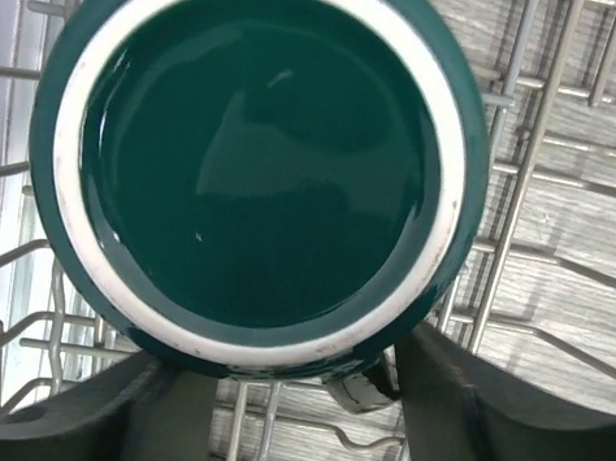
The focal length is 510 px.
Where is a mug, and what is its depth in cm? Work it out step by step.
Location: (257, 143)
Edge pixels: (30, 161), (487, 161)
Size in the image = 487 − 30 = 457 px
True size ≈ 7.5 cm
Distance = focal length × true size / size in the image = 510 × 7.5 / 457 = 8.4 cm
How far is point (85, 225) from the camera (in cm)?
8.5
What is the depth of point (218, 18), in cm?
8.0
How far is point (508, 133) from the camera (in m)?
0.175
